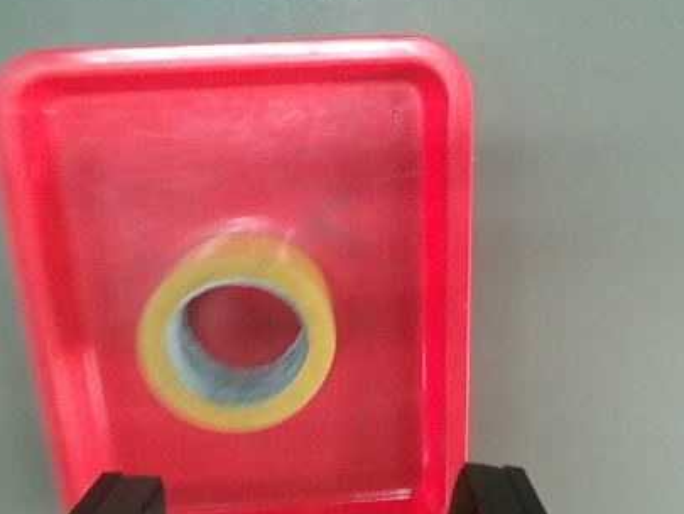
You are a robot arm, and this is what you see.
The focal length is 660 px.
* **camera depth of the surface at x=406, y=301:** 42.4 centimeters
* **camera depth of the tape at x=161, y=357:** 38.0 centimeters
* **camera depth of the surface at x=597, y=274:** 42.7 centimeters
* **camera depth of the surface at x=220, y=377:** 41.5 centimeters
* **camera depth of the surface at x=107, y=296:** 41.2 centimeters
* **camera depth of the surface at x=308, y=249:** 41.2 centimeters
